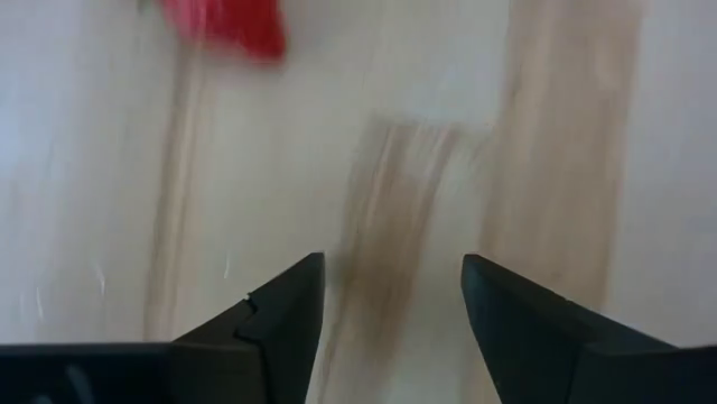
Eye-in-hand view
So how far away from us is the surface at (301,147) in this picture, in centimetres? 11.3 centimeters.
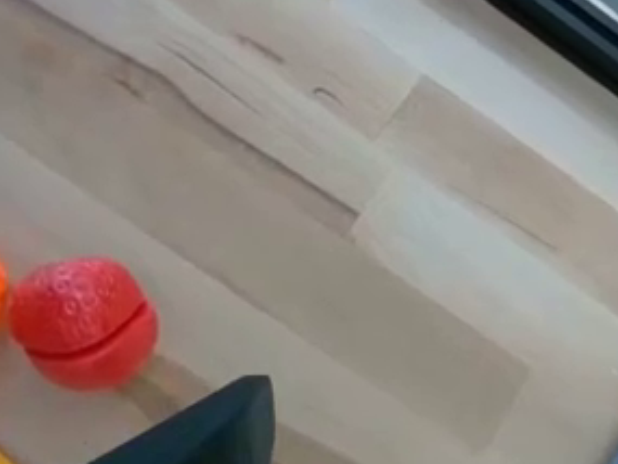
So how far away from us is the surface at (400,361) in this picture, in centimetres? 28.4 centimeters.
